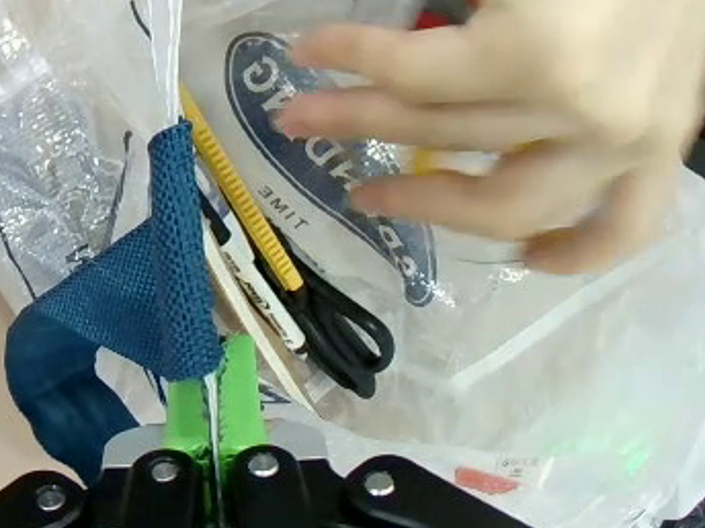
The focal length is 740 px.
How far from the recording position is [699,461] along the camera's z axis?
788mm

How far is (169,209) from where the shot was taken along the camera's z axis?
0.14m

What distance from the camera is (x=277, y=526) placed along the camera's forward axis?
96mm

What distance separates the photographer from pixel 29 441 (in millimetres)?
352

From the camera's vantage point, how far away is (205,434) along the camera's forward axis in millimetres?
122

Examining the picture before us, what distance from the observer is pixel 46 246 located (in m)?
0.34

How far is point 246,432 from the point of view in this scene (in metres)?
0.12

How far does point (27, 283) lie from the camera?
1.114ft
